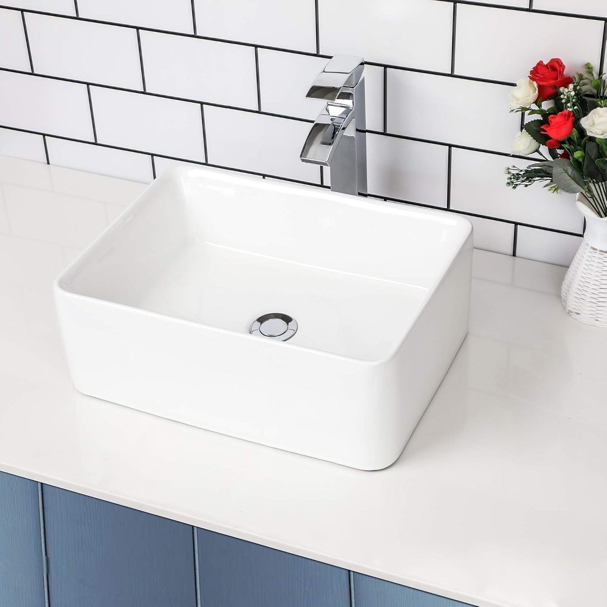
Which is bigger, the subway tile at x=521, y=43 or the rectangular vessel sink at x=252, y=270? Answer: The rectangular vessel sink wins.
how far away is the chrome drain stopper from the camera in this shot
I need it in meters. A rough figure will do. Answer: It's about 1.9 m away.
The subway tile at x=521, y=43 — depth (meters)? A rough figure will do. Answer: 1.9 m, roughly.
Can you tell how far the rectangular vessel sink at x=252, y=270 is from the camera (meters)? A rough figure will do. Answer: Estimated at 2.0 m.
